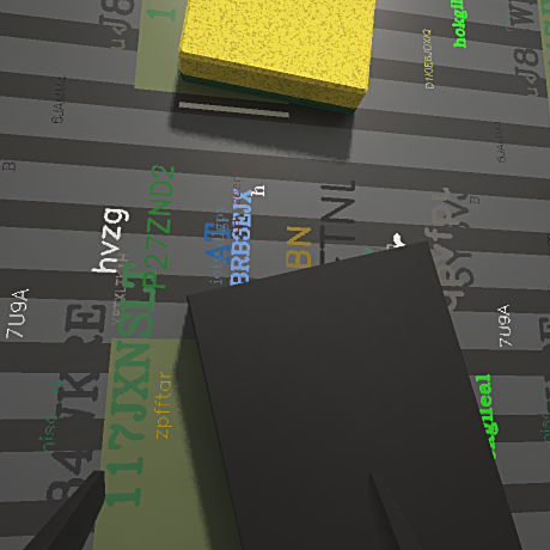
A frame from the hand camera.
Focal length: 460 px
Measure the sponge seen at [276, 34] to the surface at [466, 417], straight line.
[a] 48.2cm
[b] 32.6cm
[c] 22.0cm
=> [c] 22.0cm
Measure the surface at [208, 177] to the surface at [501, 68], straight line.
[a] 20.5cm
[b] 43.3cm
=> [a] 20.5cm
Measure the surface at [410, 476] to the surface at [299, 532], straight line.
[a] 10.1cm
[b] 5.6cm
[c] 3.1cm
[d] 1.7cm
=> [b] 5.6cm
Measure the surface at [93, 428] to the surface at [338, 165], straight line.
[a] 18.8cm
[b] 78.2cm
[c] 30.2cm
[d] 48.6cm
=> [a] 18.8cm
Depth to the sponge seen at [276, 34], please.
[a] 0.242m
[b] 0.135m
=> [a] 0.242m
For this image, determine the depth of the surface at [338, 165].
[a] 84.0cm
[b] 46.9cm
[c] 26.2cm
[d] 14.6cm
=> [c] 26.2cm
